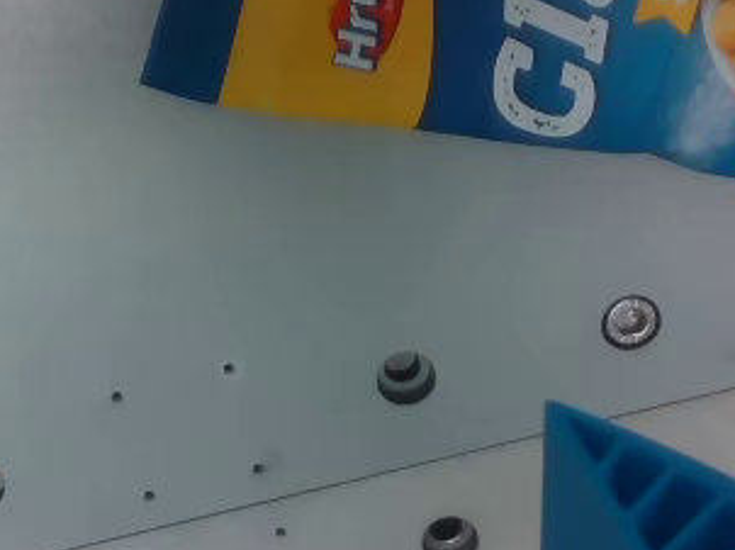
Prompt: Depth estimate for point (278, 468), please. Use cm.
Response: I'd estimate 45.6 centimeters.

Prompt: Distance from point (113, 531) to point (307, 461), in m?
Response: It comes to 0.066 meters.

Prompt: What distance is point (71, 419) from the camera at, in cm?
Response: The depth is 44.4 centimeters.

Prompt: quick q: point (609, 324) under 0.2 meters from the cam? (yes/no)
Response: No

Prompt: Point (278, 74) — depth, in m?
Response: Estimated at 0.381 meters.

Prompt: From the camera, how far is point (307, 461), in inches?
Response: About 18.0 inches from the camera.

